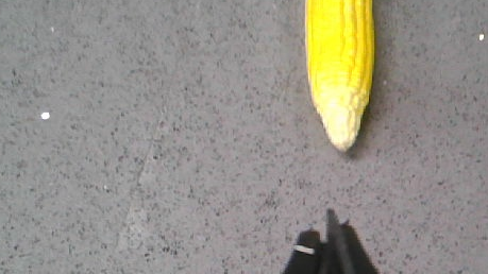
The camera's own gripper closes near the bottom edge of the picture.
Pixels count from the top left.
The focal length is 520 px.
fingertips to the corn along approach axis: 241mm
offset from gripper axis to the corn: 9mm to the right / 4mm up
